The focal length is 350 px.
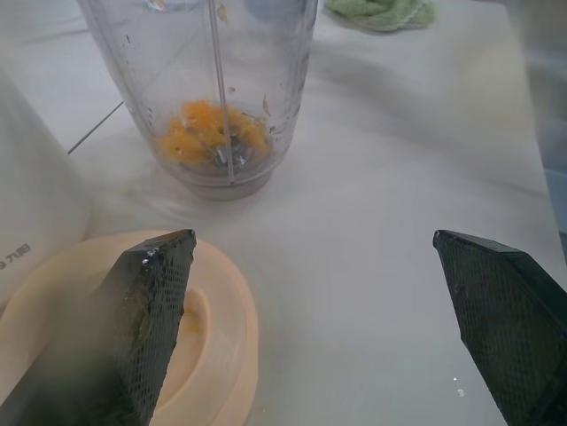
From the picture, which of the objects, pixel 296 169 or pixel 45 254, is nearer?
pixel 45 254

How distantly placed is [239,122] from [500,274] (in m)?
0.156

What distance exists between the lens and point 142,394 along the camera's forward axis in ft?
0.207

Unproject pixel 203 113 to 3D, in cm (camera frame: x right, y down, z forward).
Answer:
(-4.2, -5.2, 18.3)

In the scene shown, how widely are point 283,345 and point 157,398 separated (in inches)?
4.61

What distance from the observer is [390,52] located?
16.05 inches

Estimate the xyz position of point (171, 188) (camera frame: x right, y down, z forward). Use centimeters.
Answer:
(-8.2, -1.8, 25.7)

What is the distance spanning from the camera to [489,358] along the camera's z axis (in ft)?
0.244

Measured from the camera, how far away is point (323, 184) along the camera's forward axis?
262 mm

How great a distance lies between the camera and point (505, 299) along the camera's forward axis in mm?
70

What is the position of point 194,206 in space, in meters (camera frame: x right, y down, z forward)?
(-0.063, -0.005, 0.247)

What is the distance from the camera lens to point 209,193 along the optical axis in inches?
9.51

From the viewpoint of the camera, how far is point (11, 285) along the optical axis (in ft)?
0.600

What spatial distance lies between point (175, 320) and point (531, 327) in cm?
7.3

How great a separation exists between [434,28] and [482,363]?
494mm

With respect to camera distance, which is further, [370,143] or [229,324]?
[370,143]

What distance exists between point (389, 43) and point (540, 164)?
23.2cm

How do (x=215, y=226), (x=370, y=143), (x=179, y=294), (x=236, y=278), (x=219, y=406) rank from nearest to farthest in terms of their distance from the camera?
(x=179, y=294), (x=219, y=406), (x=236, y=278), (x=215, y=226), (x=370, y=143)

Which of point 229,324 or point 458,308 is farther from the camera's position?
point 229,324

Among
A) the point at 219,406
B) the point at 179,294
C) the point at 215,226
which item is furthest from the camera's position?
the point at 215,226

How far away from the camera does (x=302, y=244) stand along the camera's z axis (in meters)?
0.226

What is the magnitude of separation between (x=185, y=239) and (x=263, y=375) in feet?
0.356

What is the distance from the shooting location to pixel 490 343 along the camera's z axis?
0.074 m
